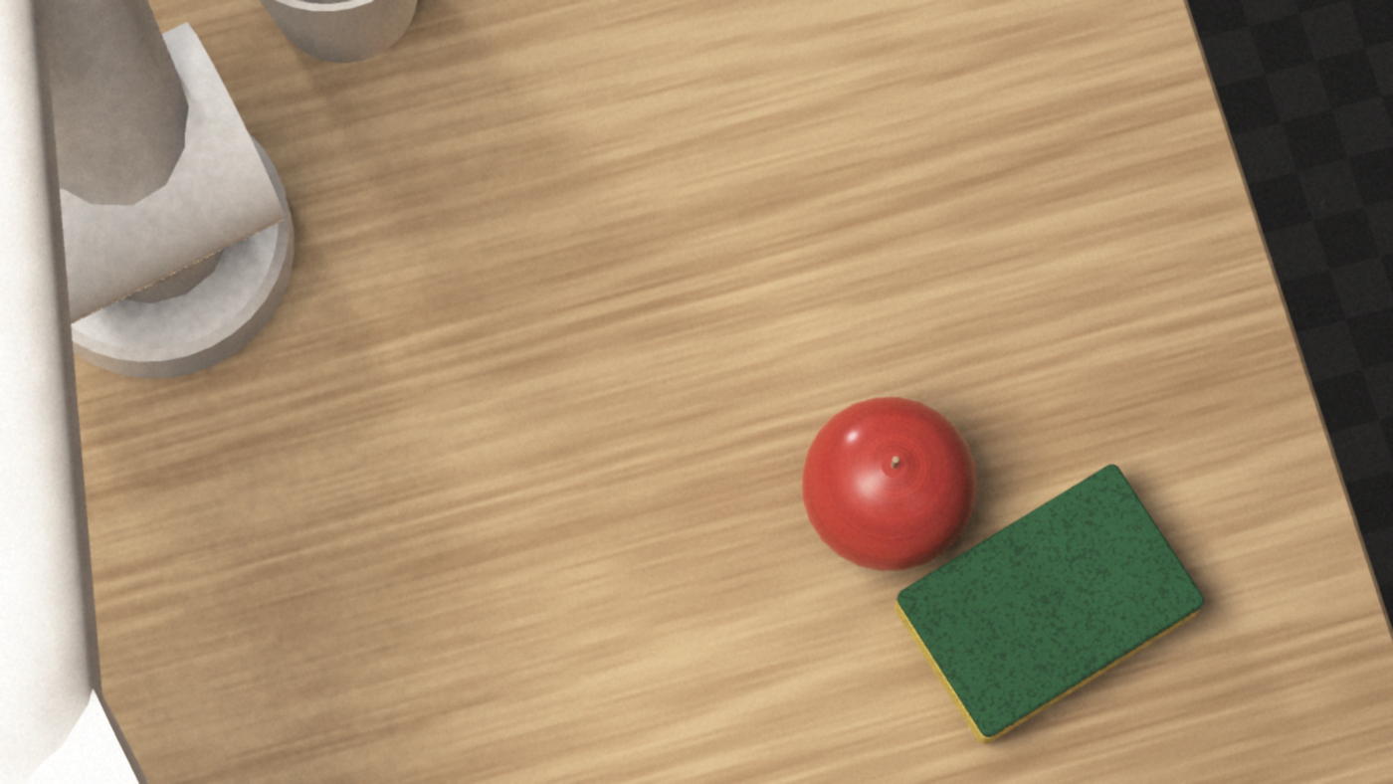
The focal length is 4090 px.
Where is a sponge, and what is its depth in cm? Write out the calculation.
Pixel: (1048, 603)
Endpoints: (934, 673), (1161, 533)
Span in pixels = √((1161 - 934)² + (673 - 533)²) = 267 px
Physical span ≈ 10.8 cm
Depth = focal length · physical span / span in pixels = 4090 · 10.8 / 267 = 165.4 cm
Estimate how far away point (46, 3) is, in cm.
143.2
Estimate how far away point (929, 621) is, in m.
1.632
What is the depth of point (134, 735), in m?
1.641
